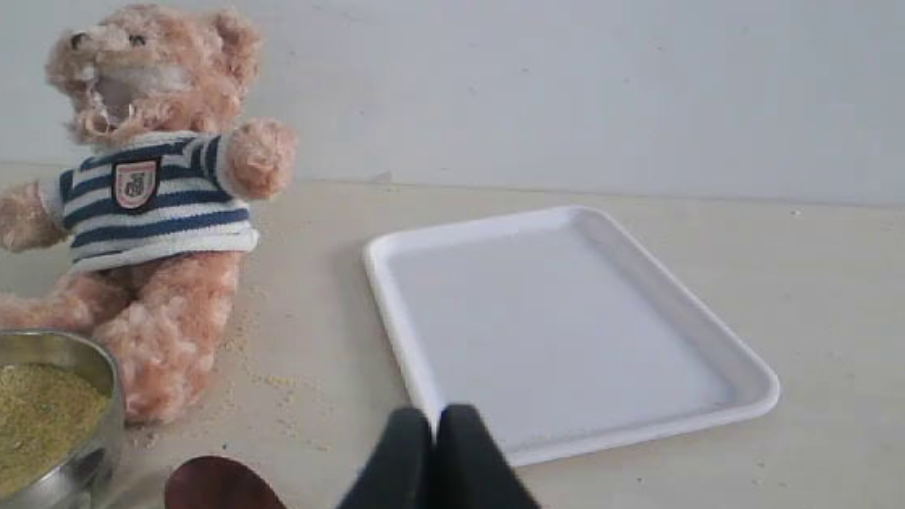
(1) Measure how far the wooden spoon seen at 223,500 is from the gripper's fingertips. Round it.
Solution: 29 centimeters, roughly.
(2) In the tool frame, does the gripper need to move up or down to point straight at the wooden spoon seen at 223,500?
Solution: Move the gripper down.
